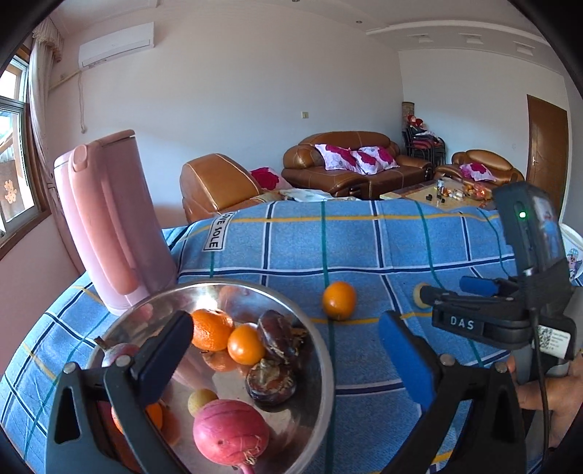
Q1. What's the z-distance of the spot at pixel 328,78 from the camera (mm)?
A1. The spot at pixel 328,78 sits about 2349 mm away.

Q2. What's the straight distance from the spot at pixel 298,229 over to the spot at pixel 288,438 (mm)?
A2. Estimated: 254 mm.

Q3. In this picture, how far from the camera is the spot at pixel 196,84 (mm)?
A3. 1683 mm from the camera.

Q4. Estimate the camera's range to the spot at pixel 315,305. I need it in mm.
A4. The depth is 249 mm.

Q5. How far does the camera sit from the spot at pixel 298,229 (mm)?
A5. Approximately 312 mm.

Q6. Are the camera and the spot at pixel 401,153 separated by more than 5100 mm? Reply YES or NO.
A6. NO

